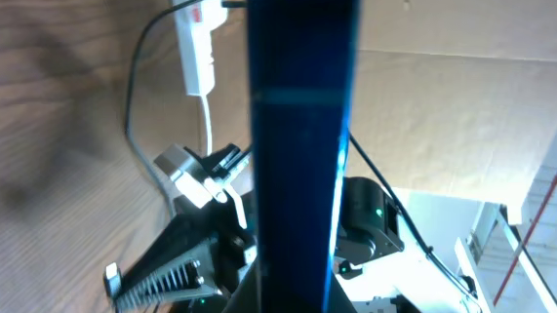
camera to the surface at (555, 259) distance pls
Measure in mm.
3400
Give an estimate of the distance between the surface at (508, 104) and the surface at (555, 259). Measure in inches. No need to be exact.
152
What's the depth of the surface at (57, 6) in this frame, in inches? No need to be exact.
11
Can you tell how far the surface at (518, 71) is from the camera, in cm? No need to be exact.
74
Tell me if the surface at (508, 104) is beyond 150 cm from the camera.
no
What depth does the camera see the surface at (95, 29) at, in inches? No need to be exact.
12
